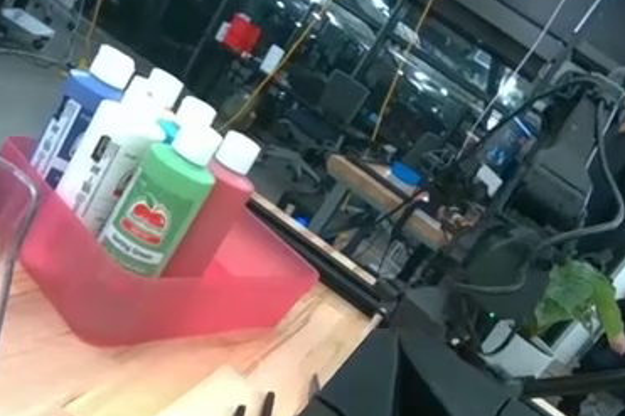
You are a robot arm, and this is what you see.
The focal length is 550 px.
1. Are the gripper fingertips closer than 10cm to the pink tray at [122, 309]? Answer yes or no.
no
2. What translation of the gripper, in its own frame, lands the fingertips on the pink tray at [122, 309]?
16.8cm left; 10.5cm down; 23.9cm forward
